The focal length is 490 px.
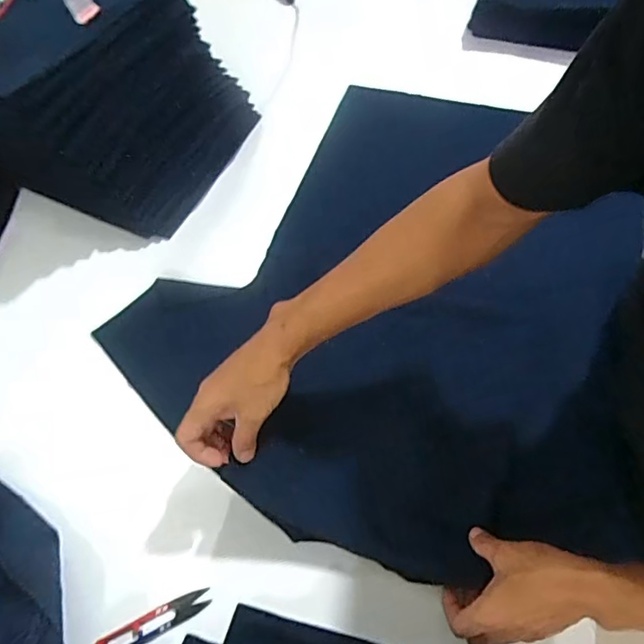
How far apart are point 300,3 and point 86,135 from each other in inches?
21.62

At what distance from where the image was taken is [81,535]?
0.627 m

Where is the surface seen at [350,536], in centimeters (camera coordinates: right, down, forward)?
(3.6, 22.7, 54.1)

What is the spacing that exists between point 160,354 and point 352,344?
24.7cm

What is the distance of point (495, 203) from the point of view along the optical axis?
397mm

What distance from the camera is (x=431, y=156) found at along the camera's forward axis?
2.709 feet

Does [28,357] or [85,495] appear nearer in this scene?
[85,495]

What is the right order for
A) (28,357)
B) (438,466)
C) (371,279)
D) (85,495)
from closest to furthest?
(371,279), (438,466), (85,495), (28,357)

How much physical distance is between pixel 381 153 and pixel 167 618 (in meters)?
0.701

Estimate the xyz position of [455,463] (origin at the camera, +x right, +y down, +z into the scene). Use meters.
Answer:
(0.160, 0.164, 0.569)

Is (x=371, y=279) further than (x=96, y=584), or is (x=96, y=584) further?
(x=96, y=584)

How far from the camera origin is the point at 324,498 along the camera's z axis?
0.560 m

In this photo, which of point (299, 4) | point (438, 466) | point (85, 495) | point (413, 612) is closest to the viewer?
point (413, 612)

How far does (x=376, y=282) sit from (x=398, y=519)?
0.273 metres

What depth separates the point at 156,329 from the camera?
67.7 centimetres

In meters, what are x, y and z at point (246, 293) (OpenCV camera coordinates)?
(-0.097, -0.040, 0.704)

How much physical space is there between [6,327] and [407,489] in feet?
1.977

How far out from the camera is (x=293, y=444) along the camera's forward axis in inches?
22.94

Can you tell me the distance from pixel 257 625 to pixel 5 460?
0.382m

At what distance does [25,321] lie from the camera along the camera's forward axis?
77.7 centimetres

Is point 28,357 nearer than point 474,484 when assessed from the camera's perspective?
No

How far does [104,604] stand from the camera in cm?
57.8

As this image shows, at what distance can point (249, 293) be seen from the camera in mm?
704
